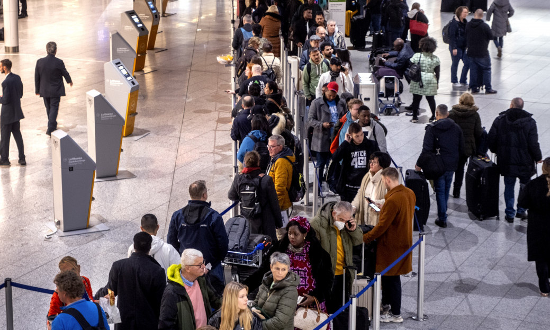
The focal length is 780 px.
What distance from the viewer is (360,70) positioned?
19.2 metres

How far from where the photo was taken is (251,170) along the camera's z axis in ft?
27.4

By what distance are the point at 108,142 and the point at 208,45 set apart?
1216 cm

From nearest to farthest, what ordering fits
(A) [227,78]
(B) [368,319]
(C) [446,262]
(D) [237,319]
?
1. (D) [237,319]
2. (B) [368,319]
3. (C) [446,262]
4. (A) [227,78]

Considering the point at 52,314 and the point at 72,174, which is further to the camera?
the point at 72,174

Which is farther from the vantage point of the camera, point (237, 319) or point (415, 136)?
point (415, 136)

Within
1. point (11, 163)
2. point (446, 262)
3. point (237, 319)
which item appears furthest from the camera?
point (11, 163)

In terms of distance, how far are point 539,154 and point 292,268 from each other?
5029mm

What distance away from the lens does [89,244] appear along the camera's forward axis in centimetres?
1005

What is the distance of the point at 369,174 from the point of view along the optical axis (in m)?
8.62

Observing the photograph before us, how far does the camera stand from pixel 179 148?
1399cm

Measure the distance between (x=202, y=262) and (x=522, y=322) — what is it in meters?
3.86

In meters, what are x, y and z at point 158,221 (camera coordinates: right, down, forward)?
(-1.60, 0.77, 10.75)

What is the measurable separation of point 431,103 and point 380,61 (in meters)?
1.83

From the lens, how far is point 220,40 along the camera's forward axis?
24.9 metres

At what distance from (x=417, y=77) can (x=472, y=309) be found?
7.14 meters

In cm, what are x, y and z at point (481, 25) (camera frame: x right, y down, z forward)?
(443, -298, 1656)

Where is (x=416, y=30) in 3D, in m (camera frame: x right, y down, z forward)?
(3.50, -3.32, 19.22)

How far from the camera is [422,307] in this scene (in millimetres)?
8191

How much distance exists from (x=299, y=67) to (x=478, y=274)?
6826mm

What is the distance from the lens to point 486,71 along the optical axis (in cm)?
1711

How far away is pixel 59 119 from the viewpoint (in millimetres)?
15671

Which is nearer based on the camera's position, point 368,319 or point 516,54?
point 368,319
